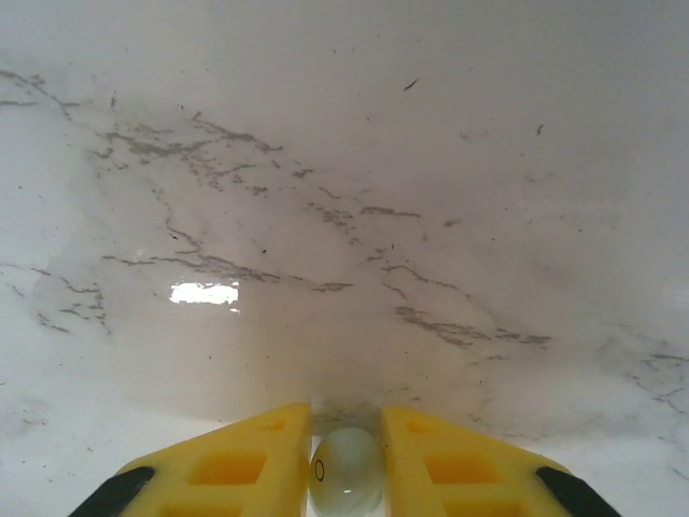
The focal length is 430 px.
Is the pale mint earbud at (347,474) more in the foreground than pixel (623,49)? No.
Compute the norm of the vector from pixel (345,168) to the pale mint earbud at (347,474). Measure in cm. Approximately 6.1 cm.
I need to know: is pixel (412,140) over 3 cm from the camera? Yes.
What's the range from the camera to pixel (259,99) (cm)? Approximately 6.6 cm.
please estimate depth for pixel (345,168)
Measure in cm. Approximately 7.0 cm.
